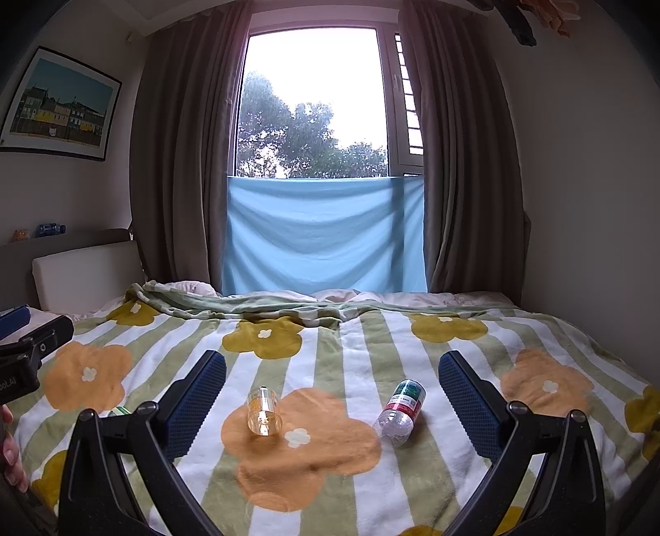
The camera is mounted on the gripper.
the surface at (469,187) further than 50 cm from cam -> Yes
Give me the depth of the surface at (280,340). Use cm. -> 72.2
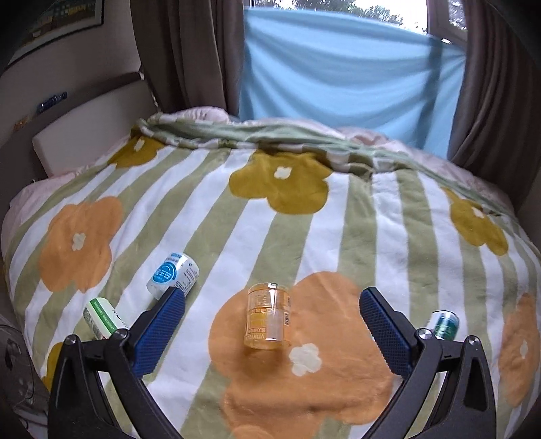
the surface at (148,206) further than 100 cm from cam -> No
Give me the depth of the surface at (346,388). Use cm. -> 20.5
